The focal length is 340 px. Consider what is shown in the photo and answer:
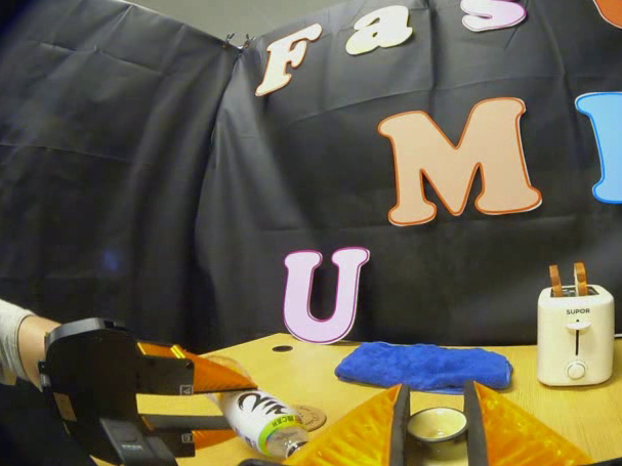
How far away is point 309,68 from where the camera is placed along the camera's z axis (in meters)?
1.129

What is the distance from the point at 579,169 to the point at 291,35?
1385 millimetres

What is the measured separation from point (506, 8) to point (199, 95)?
1.316 meters

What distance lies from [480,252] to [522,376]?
1.145 feet

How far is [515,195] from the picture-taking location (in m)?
0.630

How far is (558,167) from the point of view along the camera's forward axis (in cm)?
56.8

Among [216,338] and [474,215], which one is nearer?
[474,215]

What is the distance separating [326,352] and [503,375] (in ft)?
1.557

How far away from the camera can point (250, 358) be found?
793 mm

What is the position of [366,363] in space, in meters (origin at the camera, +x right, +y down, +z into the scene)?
(0.092, 0.287, 0.589)

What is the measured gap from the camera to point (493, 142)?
2.199 ft

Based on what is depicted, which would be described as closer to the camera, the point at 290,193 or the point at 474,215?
the point at 474,215

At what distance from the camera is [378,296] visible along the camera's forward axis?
85.3 centimetres

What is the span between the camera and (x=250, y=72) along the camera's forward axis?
1371 mm

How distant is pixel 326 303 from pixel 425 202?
0.441 m

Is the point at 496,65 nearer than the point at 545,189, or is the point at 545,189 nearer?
the point at 545,189

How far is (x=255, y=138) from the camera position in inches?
48.14

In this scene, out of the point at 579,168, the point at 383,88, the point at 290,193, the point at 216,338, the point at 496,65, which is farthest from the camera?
the point at 216,338

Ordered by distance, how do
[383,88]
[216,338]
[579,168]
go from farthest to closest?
[216,338]
[383,88]
[579,168]

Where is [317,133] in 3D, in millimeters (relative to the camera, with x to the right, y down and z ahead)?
(1, -359, 1021)

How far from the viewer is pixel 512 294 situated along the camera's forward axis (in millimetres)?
634

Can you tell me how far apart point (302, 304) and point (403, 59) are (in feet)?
2.969

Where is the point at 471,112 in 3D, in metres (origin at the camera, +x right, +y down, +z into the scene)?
(0.385, -0.365, 0.714)
